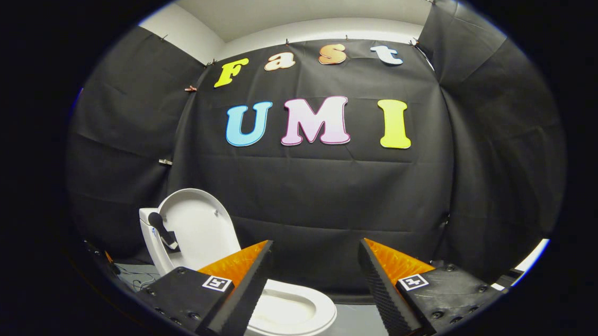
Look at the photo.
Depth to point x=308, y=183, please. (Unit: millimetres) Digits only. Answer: 828
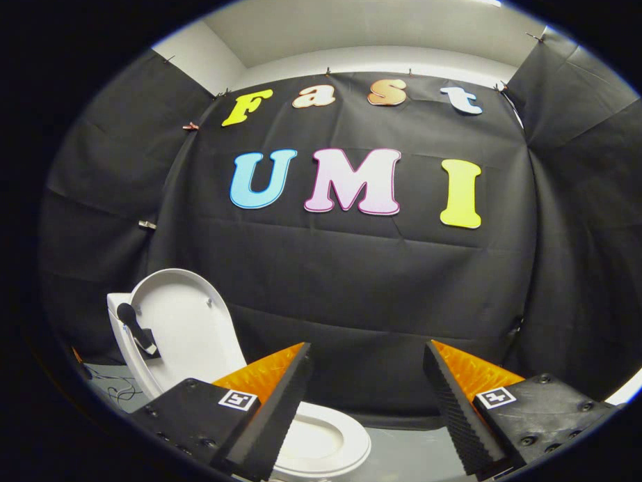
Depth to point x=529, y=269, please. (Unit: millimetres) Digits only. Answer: 575
